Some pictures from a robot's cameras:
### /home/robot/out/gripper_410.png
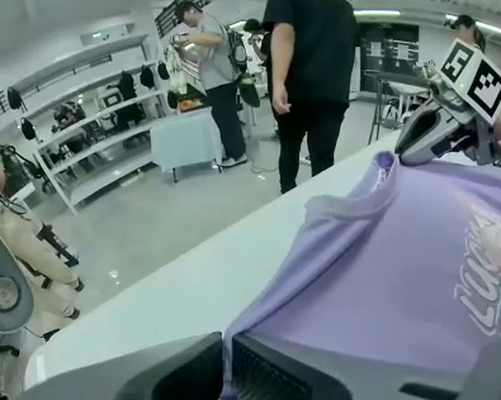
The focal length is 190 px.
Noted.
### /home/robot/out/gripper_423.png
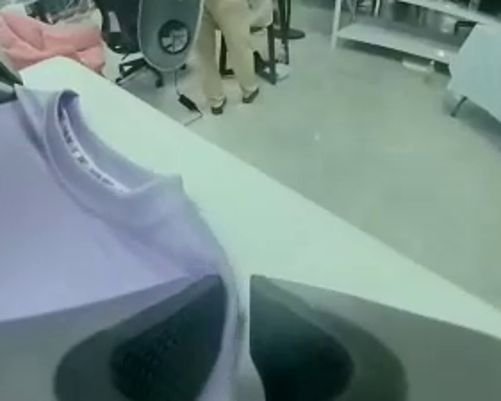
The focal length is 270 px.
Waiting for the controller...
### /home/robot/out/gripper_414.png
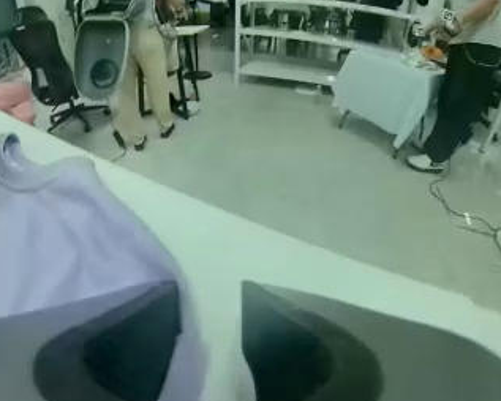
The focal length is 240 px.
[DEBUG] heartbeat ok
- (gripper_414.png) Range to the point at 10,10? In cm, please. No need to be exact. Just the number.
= 182
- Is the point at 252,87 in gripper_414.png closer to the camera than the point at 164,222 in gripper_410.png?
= no
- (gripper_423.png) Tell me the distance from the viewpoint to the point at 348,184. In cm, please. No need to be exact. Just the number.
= 129
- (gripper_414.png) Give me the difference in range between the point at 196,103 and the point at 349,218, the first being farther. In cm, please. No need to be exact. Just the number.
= 82
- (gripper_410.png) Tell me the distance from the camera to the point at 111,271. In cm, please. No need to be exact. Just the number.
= 114
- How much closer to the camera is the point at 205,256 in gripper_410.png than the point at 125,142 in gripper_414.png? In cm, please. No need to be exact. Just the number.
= 145
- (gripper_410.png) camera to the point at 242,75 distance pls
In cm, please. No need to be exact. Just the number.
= 174
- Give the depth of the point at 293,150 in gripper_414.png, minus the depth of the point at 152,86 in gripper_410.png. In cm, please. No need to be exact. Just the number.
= -55
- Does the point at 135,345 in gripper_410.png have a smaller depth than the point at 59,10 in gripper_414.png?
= yes
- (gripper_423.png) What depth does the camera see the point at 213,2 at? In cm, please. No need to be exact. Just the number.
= 114
